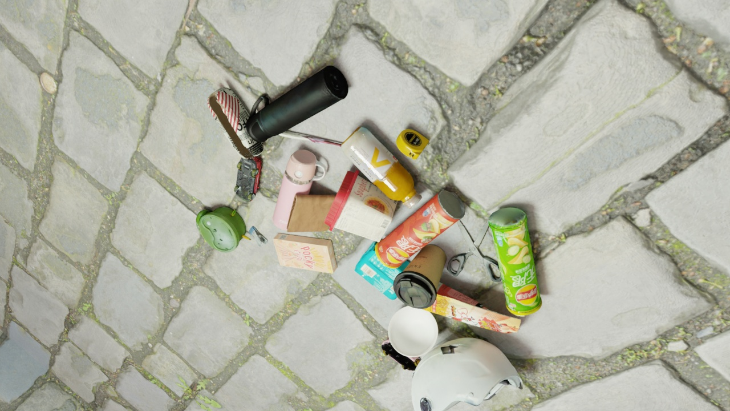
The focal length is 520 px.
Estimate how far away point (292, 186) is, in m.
1.140
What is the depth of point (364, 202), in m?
1.038
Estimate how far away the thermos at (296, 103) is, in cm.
105.4
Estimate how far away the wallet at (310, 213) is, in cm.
118.0
